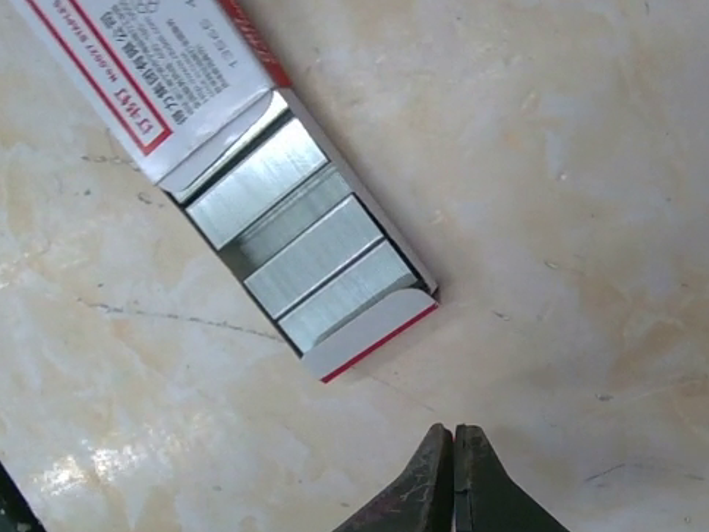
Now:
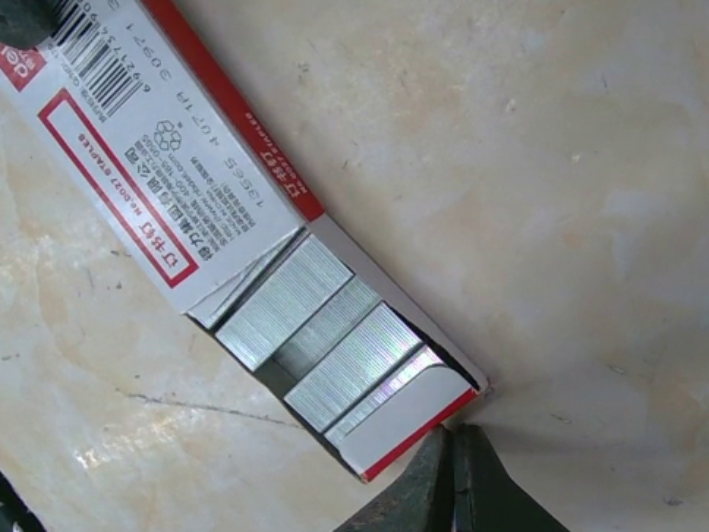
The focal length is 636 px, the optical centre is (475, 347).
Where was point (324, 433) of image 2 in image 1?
[279, 319]
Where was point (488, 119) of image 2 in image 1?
[436, 27]
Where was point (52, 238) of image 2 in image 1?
[24, 144]
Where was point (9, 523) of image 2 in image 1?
out of view
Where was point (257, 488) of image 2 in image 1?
[212, 399]
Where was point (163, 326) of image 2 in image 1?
[128, 231]
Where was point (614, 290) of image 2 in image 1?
[548, 188]
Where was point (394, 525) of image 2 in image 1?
on the gripper
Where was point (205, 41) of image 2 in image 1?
out of view
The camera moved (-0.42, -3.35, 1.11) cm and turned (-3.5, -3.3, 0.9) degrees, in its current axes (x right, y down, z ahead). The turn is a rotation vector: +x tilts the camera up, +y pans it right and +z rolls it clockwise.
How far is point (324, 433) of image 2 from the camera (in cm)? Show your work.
Same point in image 1: (279, 319)
Lens distortion: small
Corrected for the turn = (279, 319) rotated by (3.5, 3.3, -0.9) degrees = (317, 283)
Parallax in y = 283 - 433 = -150 px
Pixels from centre = 283 - 347 = -64 px
Depth = (focal length * move down - pixels from centre * move ahead) / parallax = (636 * (-3.35) - (-64) * 1.11) / (-150) = (-2130.6 - (-71.04)) / (-150) = -2059.56 / (-150) = 13.7 cm
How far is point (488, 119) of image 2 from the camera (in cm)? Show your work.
Same point in image 1: (436, 27)
Lens distortion: small
Corrected for the turn = (436, 27) rotated by (3.5, 3.3, -0.9) degrees = (467, -22)
Parallax in y = -22 - 119 = -141 px
Pixels from centre = -22 - 347 = -369 px
Depth = (focal length * move down - pixels from centre * move ahead) / parallax = (636 * (-3.35) - (-369) * 1.11) / (-141) = (-2130.6 - (-409.59)) / (-141) = -1721.01 / (-141) = 12.2 cm
